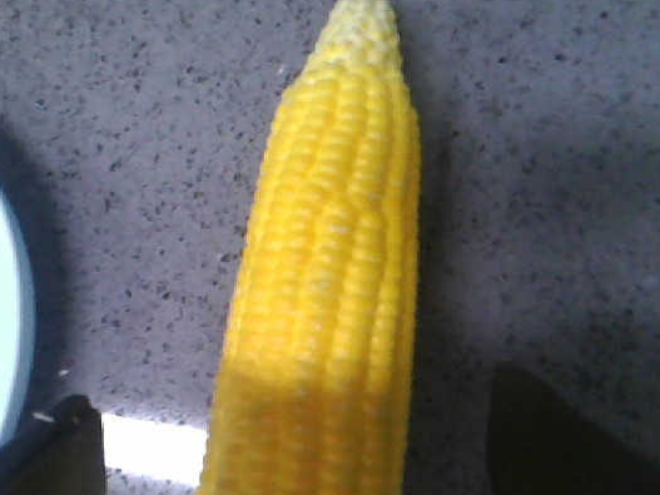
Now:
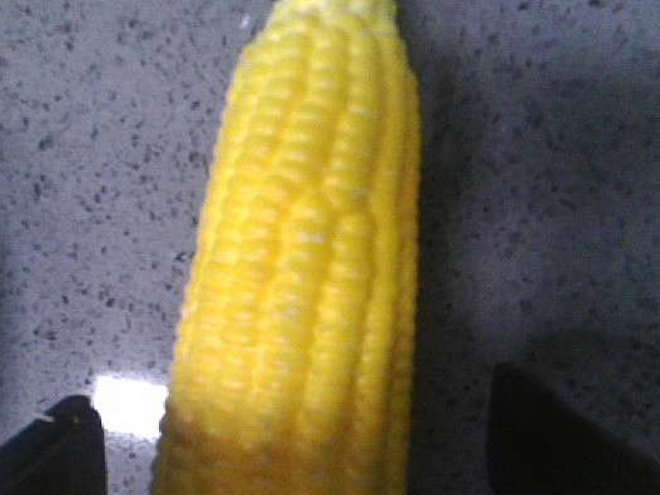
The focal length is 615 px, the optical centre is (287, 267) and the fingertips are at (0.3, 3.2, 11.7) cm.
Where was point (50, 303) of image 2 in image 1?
[116, 296]
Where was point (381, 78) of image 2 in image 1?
[391, 112]
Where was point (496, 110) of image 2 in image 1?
[482, 141]
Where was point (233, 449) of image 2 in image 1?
[278, 388]
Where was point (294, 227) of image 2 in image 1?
[326, 222]
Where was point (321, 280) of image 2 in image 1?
[345, 261]
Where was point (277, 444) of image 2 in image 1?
[312, 382]
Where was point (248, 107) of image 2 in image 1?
[290, 133]
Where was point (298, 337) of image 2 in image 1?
[328, 303]
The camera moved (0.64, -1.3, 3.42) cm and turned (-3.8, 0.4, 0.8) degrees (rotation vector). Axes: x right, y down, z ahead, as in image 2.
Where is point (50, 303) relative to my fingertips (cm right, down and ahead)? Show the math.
Same point in image 1: (116, 296)
Lens distortion: small
Without the rotation = (116, 296) rotated by (3.8, -0.4, -0.8) degrees = (112, 258)
Parallax in x = 112 - 50 = 62 px
Pixels from centre = 112 - 287 = -175 px
Depth = (focal length * move right - pixels from centre * move ahead) / parallax = (615 * 0.64 - (-175) * 3.42) / 62 = (393.6 - (-598.5)) / 62 = 992.1 / 62 = 16.0 cm
Right of the camera = (x - centre x) * depth / focal length = (50 - 287) * 16.0 / 615 = -6.2 cm
Down from the camera = (y - centre y) * depth / focal length = (303 - 267) * 16.0 / 615 = 0.9 cm
From the fingertips = (right, down, depth) - fingertips = (-6.2, 0.9, 16.0) - (0.3, 3.2, 11.7) = (-6.5, -2.3, 4.3) cm
Between the fingers? no
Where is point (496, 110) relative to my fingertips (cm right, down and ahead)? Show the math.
Same point in image 1: (482, 141)
Lens distortion: small
Without the rotation = (482, 141) rotated by (3.8, -0.4, -0.8) degrees = (478, 95)
Parallax in x = 478 - 496 = -18 px
Pixels from centre = 478 - 287 = 191 px
Depth = (focal length * move right - pixels from centre * move ahead) / parallax = (615 * 0.64 - 191 * 3.42) / (-18) = (393.6 - 653.22) / (-18) = -259.62 / (-18) = 14.4 cm
Right of the camera = (x - centre x) * depth / focal length = (496 - 287) * 14.4 / 615 = 4.9 cm
Down from the camera = (y - centre y) * depth / focal length = (110 - 267) * 14.4 / 615 = -3.7 cm
From the fingertips = (right, down, depth) - fingertips = (4.9, -3.7, 14.4) - (0.3, 3.2, 11.7) = (4.6, -6.9, 2.7) cm
Between the fingers? no
